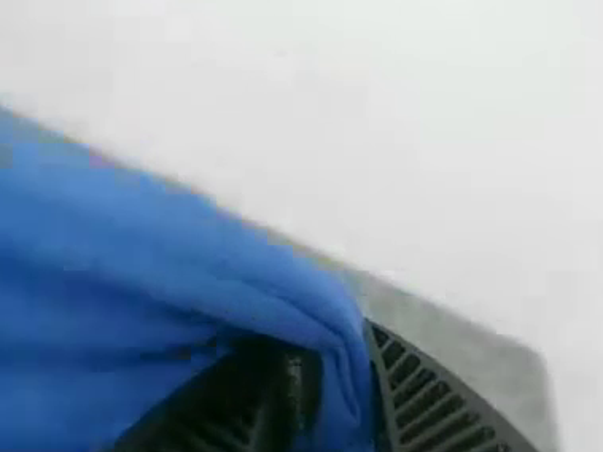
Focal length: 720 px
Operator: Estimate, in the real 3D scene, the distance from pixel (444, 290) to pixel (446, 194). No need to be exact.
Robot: 11 cm
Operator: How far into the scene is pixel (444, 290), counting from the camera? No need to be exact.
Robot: 68 cm
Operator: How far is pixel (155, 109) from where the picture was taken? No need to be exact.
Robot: 57 cm
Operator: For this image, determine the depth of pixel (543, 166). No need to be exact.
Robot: 59 cm
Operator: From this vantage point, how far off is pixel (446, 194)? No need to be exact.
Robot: 61 cm
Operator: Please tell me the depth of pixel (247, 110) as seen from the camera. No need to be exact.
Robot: 56 cm
